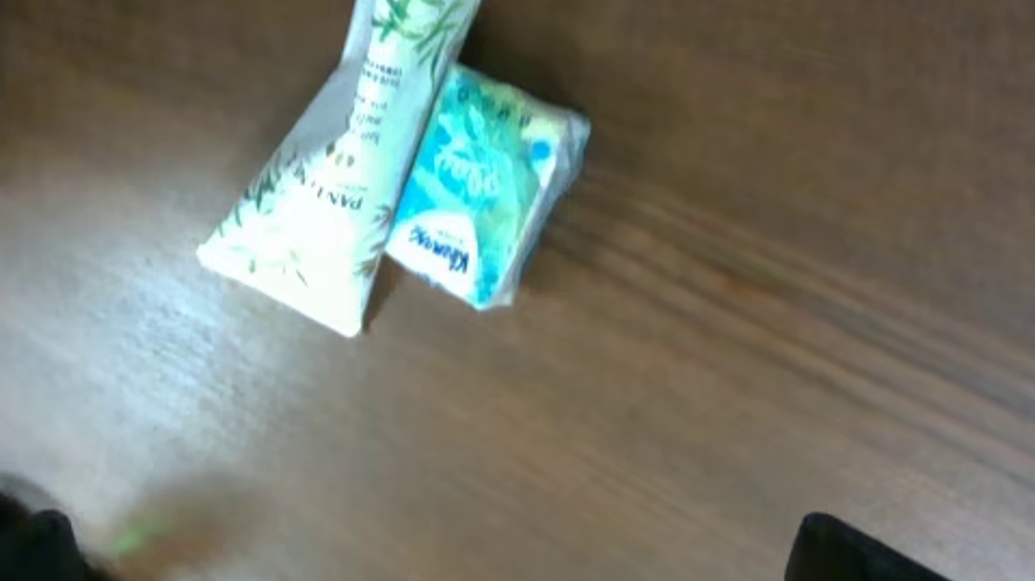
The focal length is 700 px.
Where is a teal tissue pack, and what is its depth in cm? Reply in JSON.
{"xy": [495, 169], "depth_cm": 23.8}
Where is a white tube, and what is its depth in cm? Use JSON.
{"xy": [297, 242], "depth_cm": 27.6}
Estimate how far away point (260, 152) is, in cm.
32.1
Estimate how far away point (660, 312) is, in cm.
25.1
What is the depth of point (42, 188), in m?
0.40
